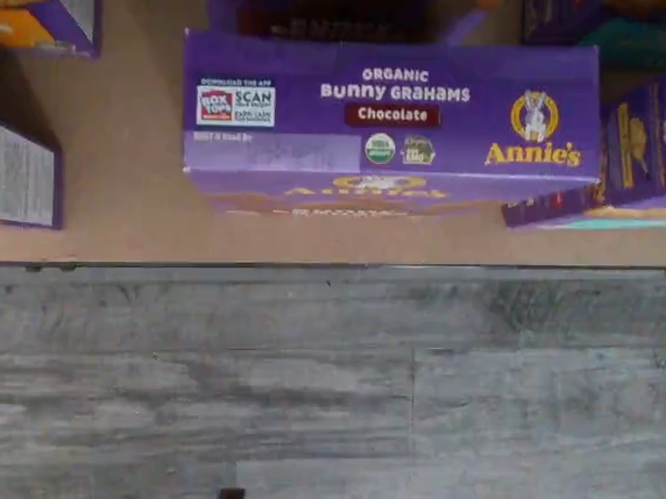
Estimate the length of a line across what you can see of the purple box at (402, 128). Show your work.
Real size: about 13.4 cm
Edges: (183, 119), (598, 137)
Size in the image = sqrt((598 - 183)^2 + (137 - 119)^2) = 415 px
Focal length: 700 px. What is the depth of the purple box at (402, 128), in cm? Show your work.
Distance = focal length * real size / size in the image = 700 * 13.4 / 415 = 22.6 cm
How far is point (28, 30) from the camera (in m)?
0.37
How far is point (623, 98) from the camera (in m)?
0.29
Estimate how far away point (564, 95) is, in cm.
23.0
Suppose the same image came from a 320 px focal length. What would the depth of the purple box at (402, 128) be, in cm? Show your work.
Distance = focal length * real size / size in the image = 320 * 13.4 / 415 = 10.3 cm
